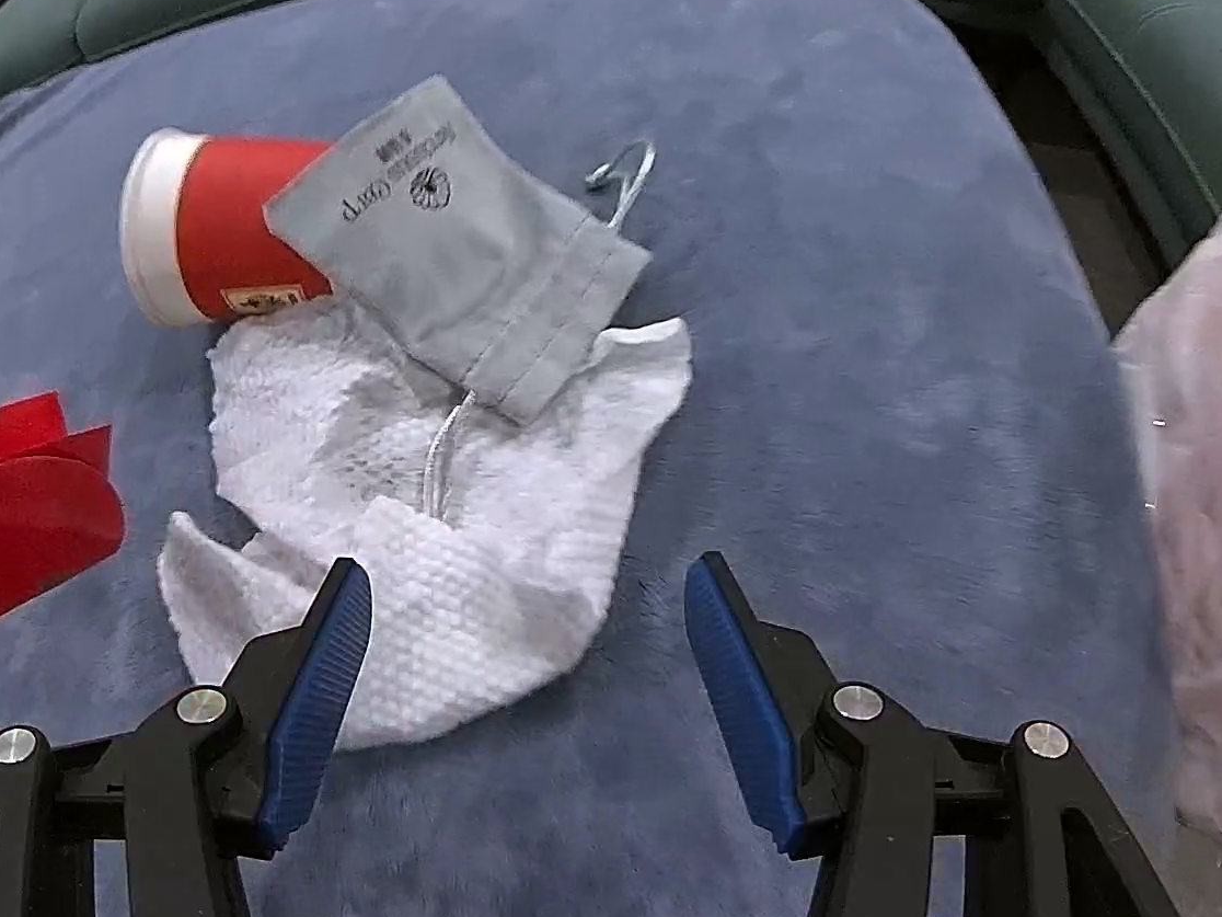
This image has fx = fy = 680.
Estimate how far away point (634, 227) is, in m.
0.221
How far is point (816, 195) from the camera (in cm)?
21.7
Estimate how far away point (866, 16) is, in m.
0.273
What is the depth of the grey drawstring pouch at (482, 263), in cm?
19.1
